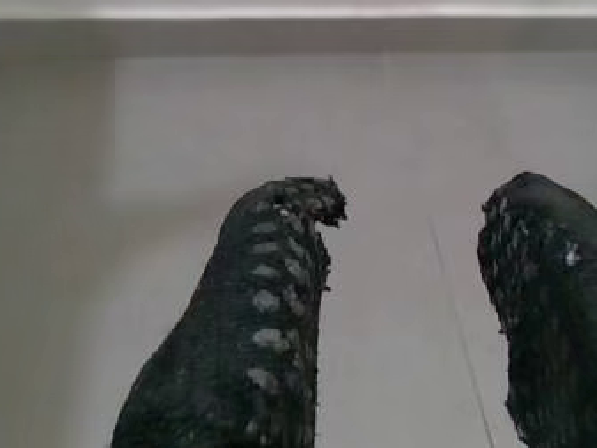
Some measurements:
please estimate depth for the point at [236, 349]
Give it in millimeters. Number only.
63
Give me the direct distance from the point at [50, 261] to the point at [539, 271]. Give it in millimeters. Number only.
879
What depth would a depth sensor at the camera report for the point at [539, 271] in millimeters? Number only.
76
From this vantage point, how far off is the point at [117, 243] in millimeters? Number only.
906
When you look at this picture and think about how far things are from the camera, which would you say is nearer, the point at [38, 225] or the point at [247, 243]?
point at [247, 243]
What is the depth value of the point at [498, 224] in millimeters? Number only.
91
